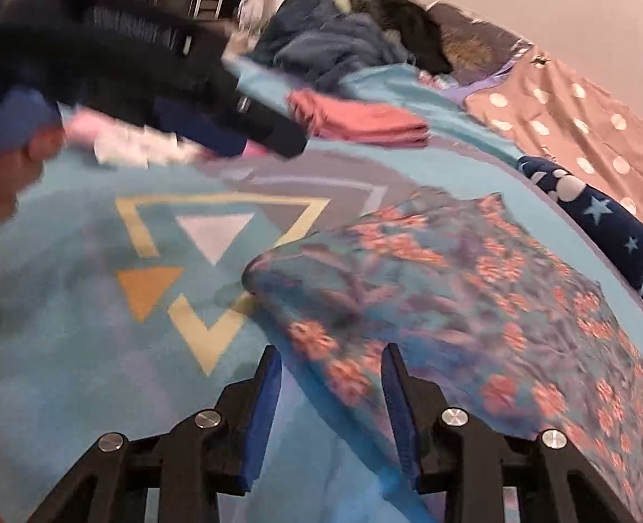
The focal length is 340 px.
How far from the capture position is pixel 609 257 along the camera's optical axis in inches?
16.77

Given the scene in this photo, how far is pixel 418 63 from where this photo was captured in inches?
40.30

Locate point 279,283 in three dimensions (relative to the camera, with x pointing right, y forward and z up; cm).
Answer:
(-1.9, 15.1, -1.0)

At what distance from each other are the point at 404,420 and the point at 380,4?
57.69 inches

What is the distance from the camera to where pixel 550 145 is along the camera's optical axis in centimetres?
85.9

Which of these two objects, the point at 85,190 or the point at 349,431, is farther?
the point at 85,190

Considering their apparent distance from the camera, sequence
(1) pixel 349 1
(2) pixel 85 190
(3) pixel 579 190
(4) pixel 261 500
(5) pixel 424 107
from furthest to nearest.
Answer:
(1) pixel 349 1, (5) pixel 424 107, (3) pixel 579 190, (2) pixel 85 190, (4) pixel 261 500

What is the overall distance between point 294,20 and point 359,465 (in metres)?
1.202

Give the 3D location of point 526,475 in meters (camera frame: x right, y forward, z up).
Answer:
(0.050, 0.059, -0.052)

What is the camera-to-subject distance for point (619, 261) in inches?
15.91

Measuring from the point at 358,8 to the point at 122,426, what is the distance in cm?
146.9

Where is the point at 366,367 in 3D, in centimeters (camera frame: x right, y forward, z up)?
(1.9, 13.7, -4.4)

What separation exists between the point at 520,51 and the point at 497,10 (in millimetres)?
338

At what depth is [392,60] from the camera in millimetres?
825

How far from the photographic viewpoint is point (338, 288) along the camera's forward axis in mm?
153

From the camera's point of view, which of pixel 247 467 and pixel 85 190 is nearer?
pixel 247 467

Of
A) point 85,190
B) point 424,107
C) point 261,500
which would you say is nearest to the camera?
point 261,500

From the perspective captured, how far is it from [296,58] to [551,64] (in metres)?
1.019

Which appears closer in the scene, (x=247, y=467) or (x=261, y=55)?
(x=247, y=467)

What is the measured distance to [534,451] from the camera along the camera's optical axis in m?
0.062

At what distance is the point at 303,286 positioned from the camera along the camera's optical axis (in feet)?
0.491

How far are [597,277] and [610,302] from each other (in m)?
0.044

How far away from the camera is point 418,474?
62mm
